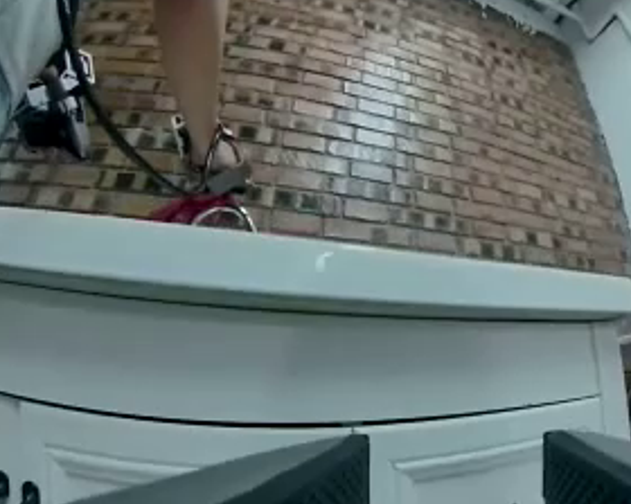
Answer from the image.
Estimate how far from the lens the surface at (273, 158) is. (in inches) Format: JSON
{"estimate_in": 36.1}
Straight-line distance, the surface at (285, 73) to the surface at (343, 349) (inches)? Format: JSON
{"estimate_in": 38.4}
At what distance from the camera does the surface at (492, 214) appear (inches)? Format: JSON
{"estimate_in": 36.8}
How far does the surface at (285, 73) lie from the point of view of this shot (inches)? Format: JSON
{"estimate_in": 40.4}
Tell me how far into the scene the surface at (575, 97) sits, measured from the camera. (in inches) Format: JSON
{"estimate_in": 49.5}
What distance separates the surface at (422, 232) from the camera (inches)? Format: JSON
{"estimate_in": 35.0}
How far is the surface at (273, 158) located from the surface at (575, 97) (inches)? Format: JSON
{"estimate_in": 58.6}
